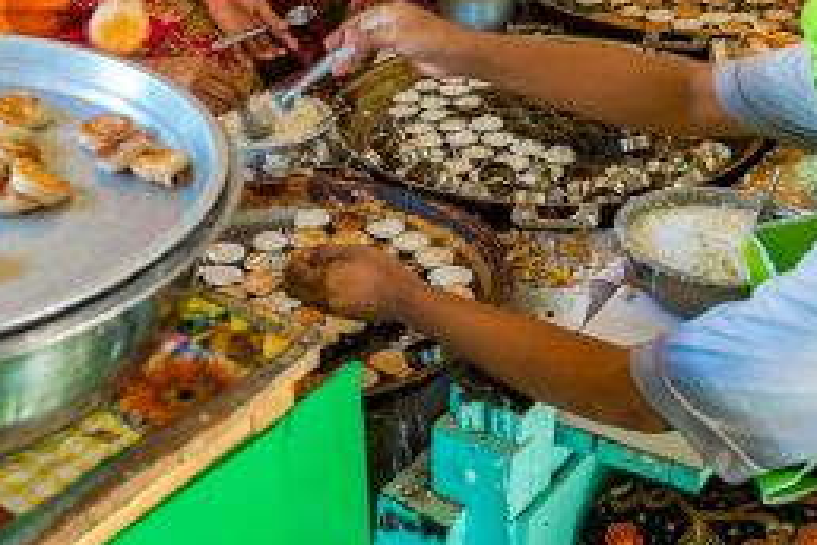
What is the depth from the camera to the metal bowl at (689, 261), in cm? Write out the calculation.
Edge pixels: (614, 224), (758, 224)
Physical size across the line of sight ≈ 20.6 cm
Size in the image = 758 − 614 = 144 px
Focal length ≈ 1300 px
Depth = focal length × physical size ÷ size in the image = 1300 × 20.6 ÷ 144 = 186.0 cm
